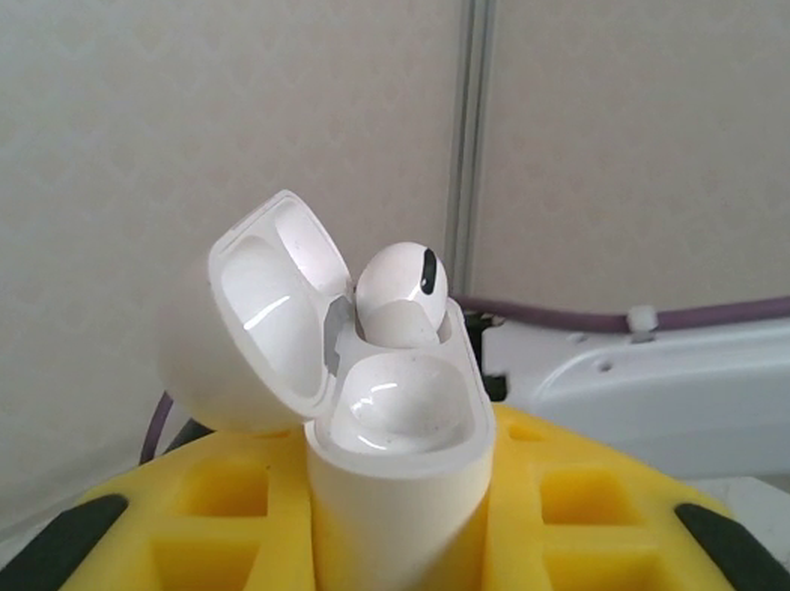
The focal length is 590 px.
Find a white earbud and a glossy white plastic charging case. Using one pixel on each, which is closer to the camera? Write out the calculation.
White earbud: pixel (402, 286), depth ≈ 9.0 cm
Glossy white plastic charging case: pixel (265, 351), depth ≈ 6.1 cm
Compare the depths: 6.1 < 9.0
Closer to the camera: glossy white plastic charging case
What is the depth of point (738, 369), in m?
0.192
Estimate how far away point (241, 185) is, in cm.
64.1
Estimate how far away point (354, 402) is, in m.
0.071
